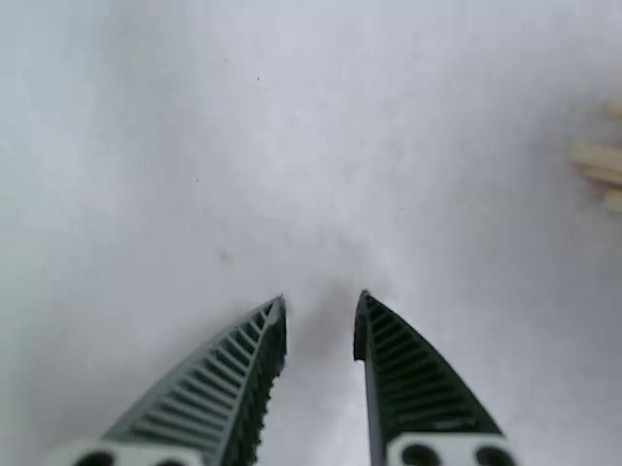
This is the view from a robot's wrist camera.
(1) Taking 5.6 centimetres as the threshold, is pixel (435, 414) beyond it from the camera? Format: JSON
Solution: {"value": true}
(2) Find the distance between pixel (435, 414) and pixel (345, 165). Use centimetres. Format: JSON
Solution: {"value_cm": 8.9}
(3) Can you tell how far pixel (557, 142) is from the camera in centimetres? Format: JSON
Solution: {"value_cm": 13.7}
(4) camera to pixel (561, 280) distance pls
Use centimetres. Format: JSON
Solution: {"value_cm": 13.5}
(5) Tell me the distance between pixel (561, 280) and pixel (281, 306). Use centimetres. Format: JSON
Solution: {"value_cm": 8.6}
(6) Is pixel (281, 306) farther from the camera than pixel (345, 165), or is it the other way around? Format: JSON
Solution: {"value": "pixel (345, 165)"}
